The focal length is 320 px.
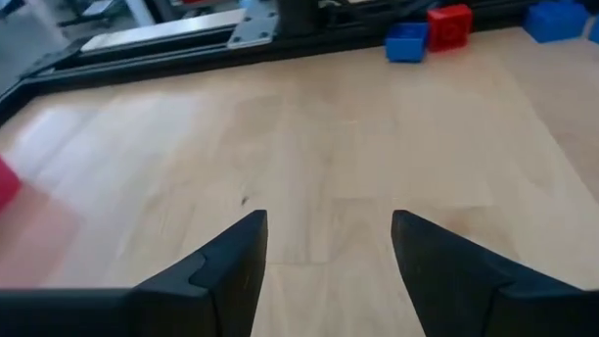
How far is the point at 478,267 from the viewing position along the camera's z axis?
65mm

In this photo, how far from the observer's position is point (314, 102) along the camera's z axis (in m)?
0.276

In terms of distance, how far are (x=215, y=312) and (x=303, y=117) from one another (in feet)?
0.712

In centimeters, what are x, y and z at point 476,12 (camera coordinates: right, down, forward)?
(16.3, -14.4, 29.1)

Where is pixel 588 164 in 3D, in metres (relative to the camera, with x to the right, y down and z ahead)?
(0.166, -0.003, 0.179)

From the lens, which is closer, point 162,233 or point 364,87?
point 162,233

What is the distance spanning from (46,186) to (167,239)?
0.502 ft

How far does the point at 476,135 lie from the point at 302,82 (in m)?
0.158

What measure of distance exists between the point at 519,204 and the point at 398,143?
3.17 inches

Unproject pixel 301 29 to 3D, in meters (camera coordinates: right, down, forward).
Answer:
(0.003, -0.142, 0.326)

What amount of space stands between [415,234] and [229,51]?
307 mm

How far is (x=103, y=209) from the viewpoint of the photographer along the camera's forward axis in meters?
0.237

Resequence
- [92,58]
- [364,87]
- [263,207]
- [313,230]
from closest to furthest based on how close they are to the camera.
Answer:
1. [313,230]
2. [263,207]
3. [364,87]
4. [92,58]

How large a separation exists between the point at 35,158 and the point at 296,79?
265mm

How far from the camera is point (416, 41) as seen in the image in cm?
27.1

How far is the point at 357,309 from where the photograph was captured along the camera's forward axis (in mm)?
151

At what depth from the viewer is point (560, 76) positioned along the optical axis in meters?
0.234

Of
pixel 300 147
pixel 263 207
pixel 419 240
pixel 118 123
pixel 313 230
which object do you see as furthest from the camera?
pixel 118 123

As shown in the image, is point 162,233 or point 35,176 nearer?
point 162,233

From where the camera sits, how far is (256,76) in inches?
12.88

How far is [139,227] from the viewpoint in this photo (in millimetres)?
217

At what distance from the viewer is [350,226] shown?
183 millimetres

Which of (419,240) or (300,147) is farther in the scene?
(300,147)
